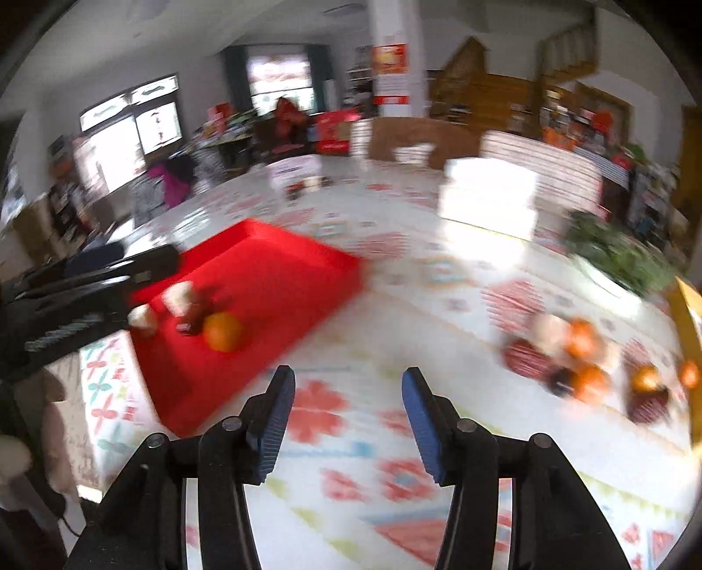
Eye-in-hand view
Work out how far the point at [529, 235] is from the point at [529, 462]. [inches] 16.0 inches
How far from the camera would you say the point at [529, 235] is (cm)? 34.7 centimeters
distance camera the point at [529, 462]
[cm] 5.4 centimeters
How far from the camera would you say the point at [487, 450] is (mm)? 60 millimeters
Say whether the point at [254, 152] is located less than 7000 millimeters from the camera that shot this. Yes
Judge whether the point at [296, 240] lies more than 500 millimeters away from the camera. No
